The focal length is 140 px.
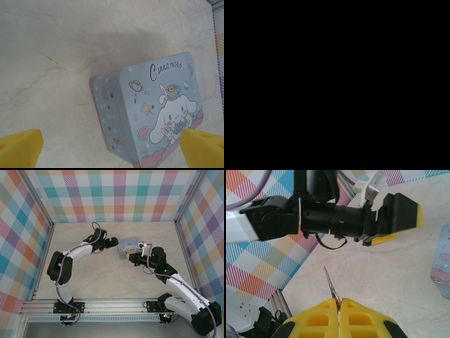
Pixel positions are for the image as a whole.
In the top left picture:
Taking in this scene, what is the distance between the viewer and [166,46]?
331 mm

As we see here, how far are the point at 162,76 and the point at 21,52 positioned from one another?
180 millimetres

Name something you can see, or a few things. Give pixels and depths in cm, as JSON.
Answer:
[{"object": "cartoon tin", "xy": [157, 105], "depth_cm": 17.6}]

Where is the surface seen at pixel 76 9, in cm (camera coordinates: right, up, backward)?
(-5.0, 11.3, -20.5)

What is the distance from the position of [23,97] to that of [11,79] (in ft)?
0.077

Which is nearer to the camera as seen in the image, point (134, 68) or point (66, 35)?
point (134, 68)

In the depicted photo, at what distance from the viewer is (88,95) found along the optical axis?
205mm

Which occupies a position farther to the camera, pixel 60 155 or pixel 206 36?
pixel 206 36

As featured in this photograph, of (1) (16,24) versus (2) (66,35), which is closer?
(1) (16,24)

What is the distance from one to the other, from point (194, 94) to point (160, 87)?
9.6 cm

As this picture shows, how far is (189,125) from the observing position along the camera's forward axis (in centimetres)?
21.8

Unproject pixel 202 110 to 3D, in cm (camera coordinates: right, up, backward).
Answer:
(16.8, -4.8, -24.8)

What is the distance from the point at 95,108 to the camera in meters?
0.210

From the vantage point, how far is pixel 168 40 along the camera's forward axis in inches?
13.28

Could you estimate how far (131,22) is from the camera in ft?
0.885

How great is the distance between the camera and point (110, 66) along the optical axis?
232 mm

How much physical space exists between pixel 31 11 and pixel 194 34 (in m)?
0.440

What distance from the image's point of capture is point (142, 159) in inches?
6.06
